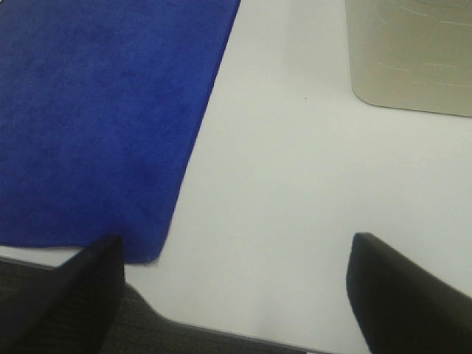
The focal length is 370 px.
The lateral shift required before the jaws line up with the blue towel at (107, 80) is 5.9 inches left.
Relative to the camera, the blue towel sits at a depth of 17.8 inches.
